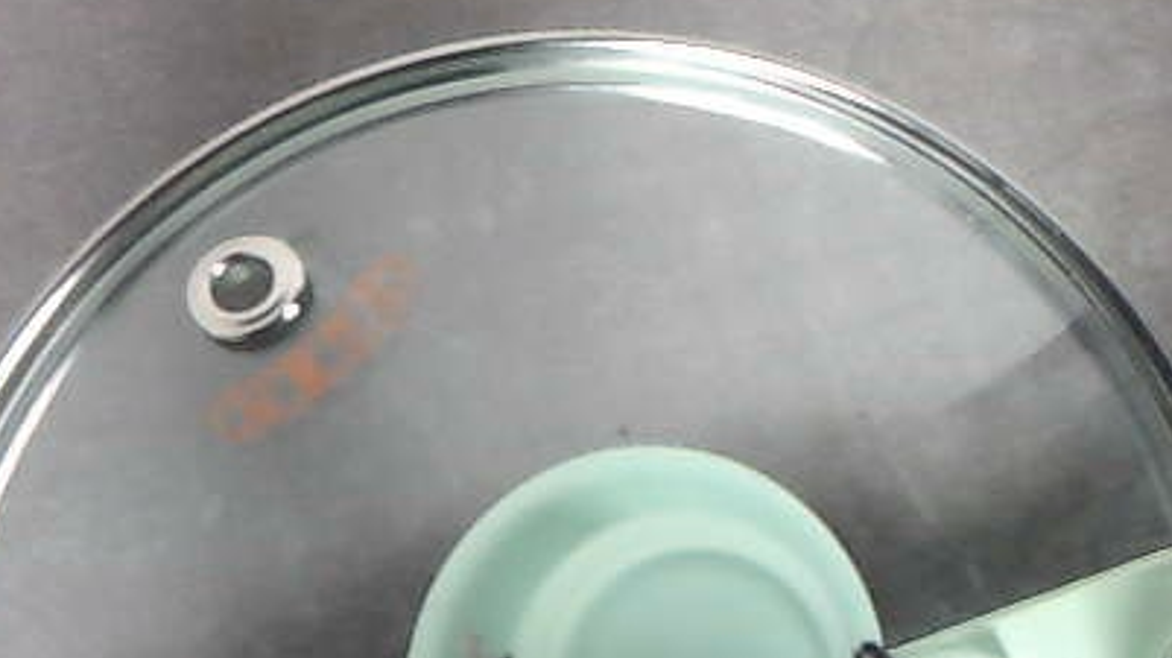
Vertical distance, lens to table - 0.39 metres
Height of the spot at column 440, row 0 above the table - 0.00 metres
